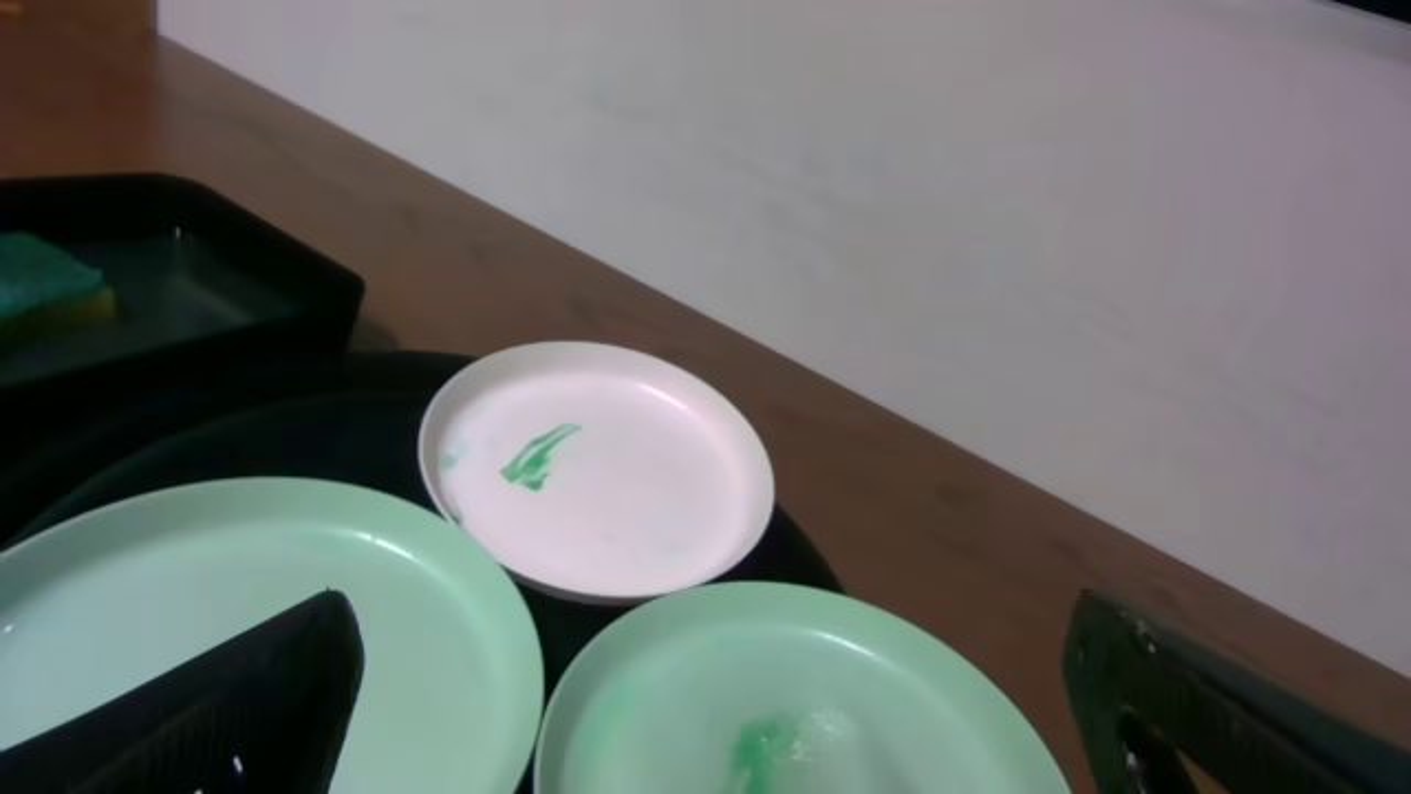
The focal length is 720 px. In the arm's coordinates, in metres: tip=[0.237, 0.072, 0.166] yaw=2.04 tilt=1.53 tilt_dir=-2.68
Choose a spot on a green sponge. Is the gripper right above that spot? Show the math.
Green sponge: at (56, 294)
Spot straight below the gripper: below the image
Gap right in the image ≈ -0.291 m
Gap up in the image ≈ 0.258 m
Image right, in the arm's axes = (cos(yaw), sin(yaw)) = (cos(2.04), sin(2.04)) = (-0.452, 0.892)
Image up, in the arm's axes = (-sin(yaw), cos(yaw)) = (-0.892, -0.452)
Move = gap right · image right + gap up · image up = -0.291 · (-0.452, 0.892) + 0.258 · (-0.892, -0.452) = (-0.099, -0.376) m
Target = tip + move = (0.237, 0.072) + (-0.099, -0.376) = (0.138, -0.304) m
Length of the move = √((-0.099)² + (-0.376)²) = 0.389 m
Lined up (within 0.02 m)? 0.389 ≥ 0.02, so no
